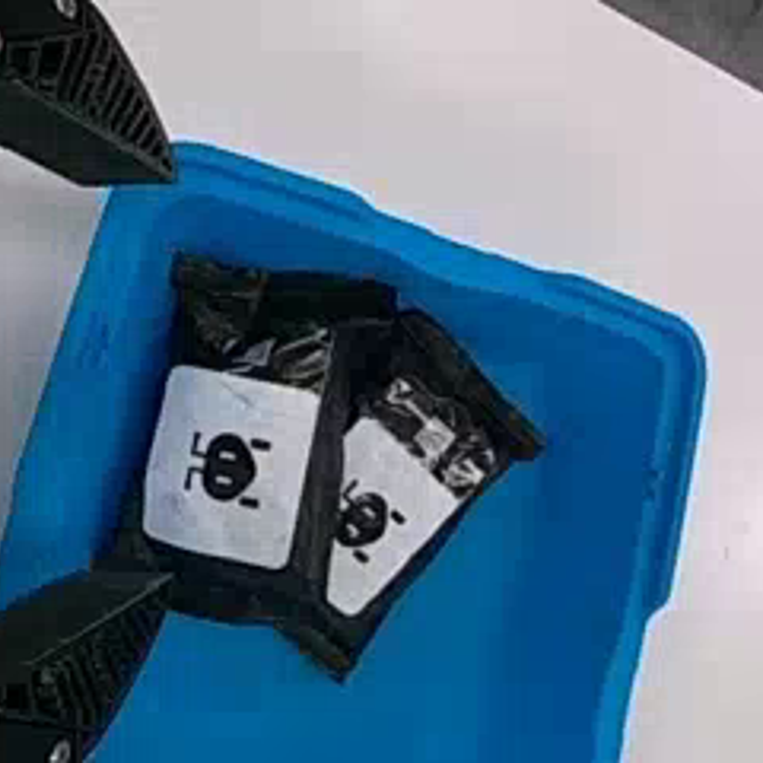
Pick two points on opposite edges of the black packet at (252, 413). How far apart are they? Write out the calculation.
Physical span ≈ 13.3 cm
Edges: (202, 614), (288, 275)
Apparent span = √((288 − 202)² + (614 − 275)²) = 350 px
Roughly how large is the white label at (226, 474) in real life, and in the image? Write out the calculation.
Physical span ≈ 6.3 cm
Edges: (210, 553), (246, 379)
Apparent span = √((246 − 210)² + (553 − 379)²) = 178 px
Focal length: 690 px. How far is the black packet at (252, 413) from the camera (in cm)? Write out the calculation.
Depth = focal length × physical span / apparent span = 690 × 13.3 / 350 = 26.2 cm
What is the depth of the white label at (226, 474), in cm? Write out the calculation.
Depth = focal length × physical span / apparent span = 690 × 6.3 / 178 = 24.4 cm
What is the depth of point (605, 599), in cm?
29.3
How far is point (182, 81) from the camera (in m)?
0.294
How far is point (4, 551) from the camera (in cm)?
20.1
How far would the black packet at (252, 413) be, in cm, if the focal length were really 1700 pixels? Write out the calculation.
Depth = focal length × physical span / apparent span = 1700 × 13.3 / 350 = 64.6 cm
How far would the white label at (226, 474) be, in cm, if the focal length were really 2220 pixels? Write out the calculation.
Depth = focal length × physical span / apparent span = 2220 × 6.3 / 178 = 78.6 cm
